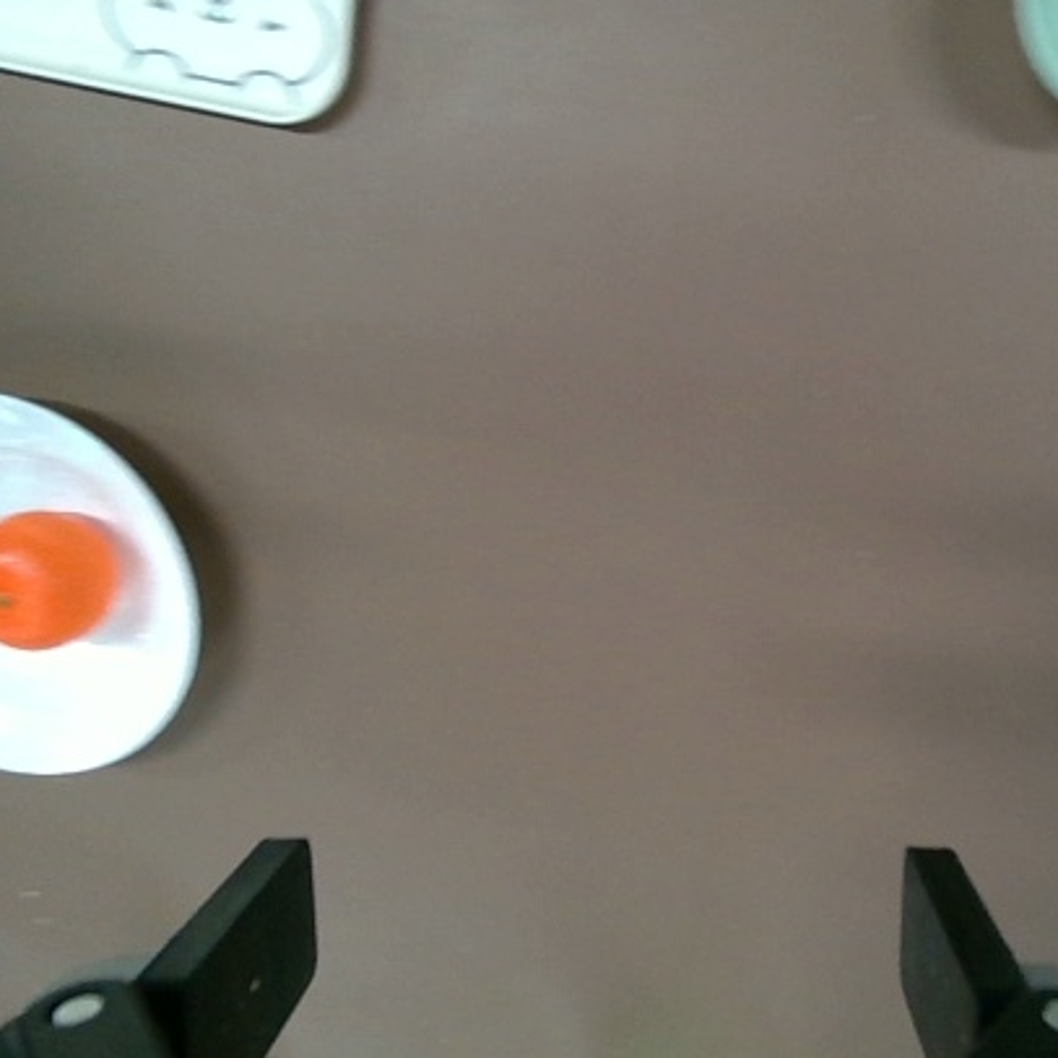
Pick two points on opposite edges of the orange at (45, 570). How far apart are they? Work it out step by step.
Actual size ≈ 7.2 cm
Opposite edges: (45, 513), (45, 648)
Size in pixels = 648 − 513 = 135 px
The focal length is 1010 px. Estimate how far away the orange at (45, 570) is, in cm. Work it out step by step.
Distance = focal length × actual size ÷ size in pixels = 1010 × 7.2 ÷ 135 = 53.9 cm
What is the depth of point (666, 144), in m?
0.483
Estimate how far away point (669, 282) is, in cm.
50.0
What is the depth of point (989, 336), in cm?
49.0
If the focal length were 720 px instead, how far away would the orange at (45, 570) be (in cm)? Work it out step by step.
Distance = focal length × actual size ÷ size in pixels = 720 × 7.2 ÷ 135 = 38.4 cm
